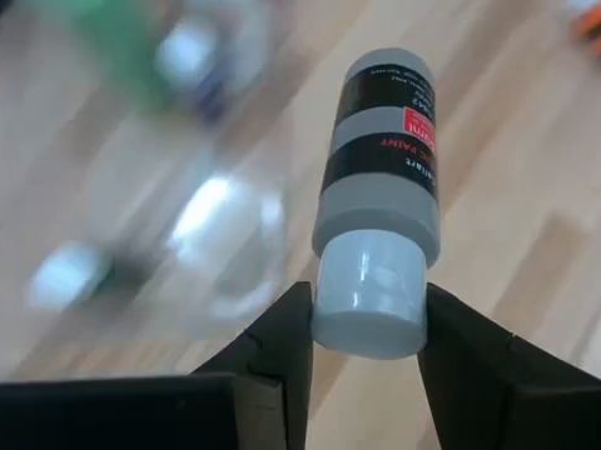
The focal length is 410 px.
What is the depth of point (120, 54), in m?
0.25
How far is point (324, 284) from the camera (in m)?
0.09
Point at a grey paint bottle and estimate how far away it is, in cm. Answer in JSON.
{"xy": [376, 231], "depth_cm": 9.7}
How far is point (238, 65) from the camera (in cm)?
35.6
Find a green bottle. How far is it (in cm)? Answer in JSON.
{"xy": [108, 23], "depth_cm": 22.4}
